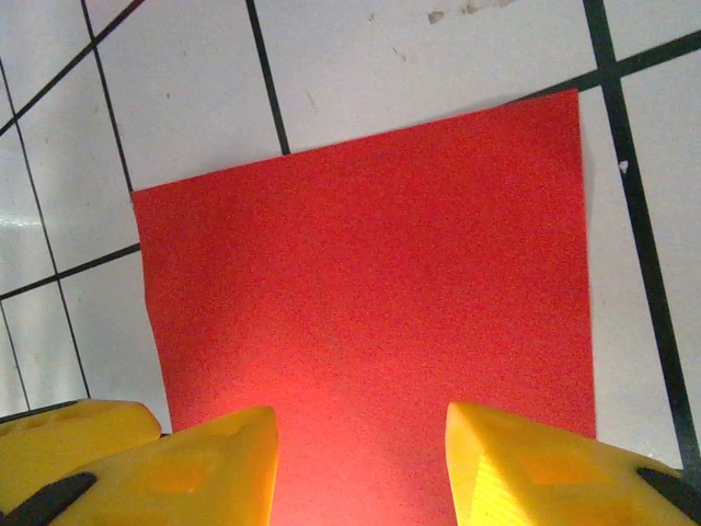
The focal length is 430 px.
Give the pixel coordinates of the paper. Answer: column 362, row 274
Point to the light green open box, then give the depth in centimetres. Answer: The camera can't see the light green open box from here.
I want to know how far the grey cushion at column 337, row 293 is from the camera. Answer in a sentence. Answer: There isn't a grey cushion in this view.
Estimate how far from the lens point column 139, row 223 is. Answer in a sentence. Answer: The camera is 21.1 centimeters from point column 139, row 223.
